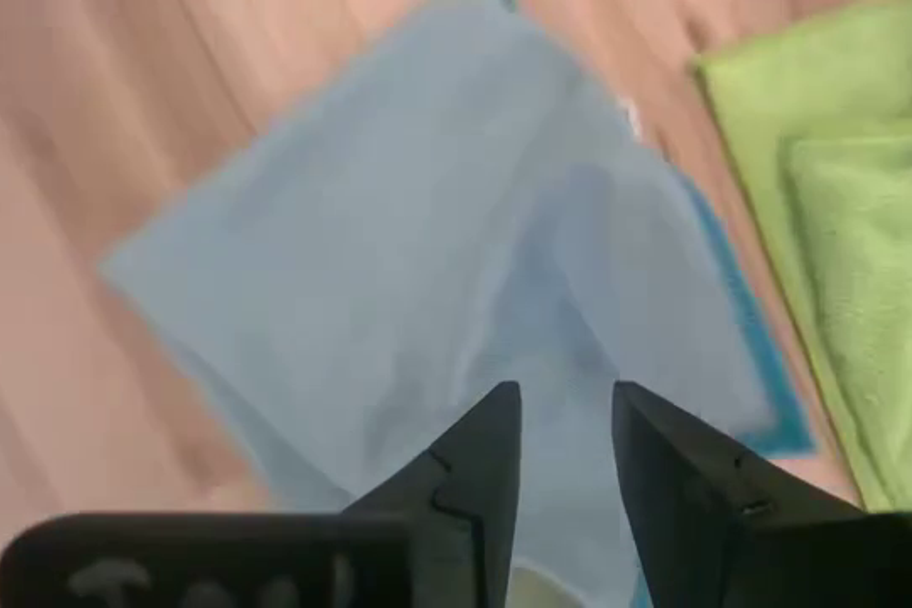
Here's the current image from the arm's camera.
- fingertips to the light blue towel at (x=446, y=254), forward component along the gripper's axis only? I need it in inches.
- Around 4.3 inches forward.
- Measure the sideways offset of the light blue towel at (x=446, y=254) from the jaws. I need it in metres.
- Estimate: 0.036 metres to the left.
